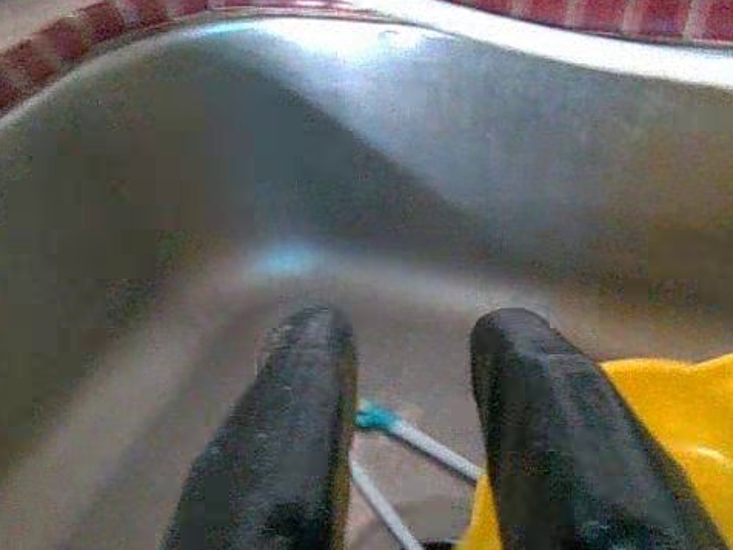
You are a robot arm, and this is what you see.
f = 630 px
- Which has the larger depth value, the spot at <462, 296> or the spot at <553, 373>? Reply in plain English.
- I think the spot at <462, 296>.
- What is the depth value of the spot at <496, 321>, in centimeters? Roughly is fine. Reply in plain English.
- Looks like 9 centimetres.
- The spot at <123, 150> nearer to the lens than the spot at <622, 142>?
- no
- How far is the spot at <496, 321> from the spot at <404, 62>, in centimeters? Roughly is fine. Reply in plain English.
- The distance is about 17 centimetres.
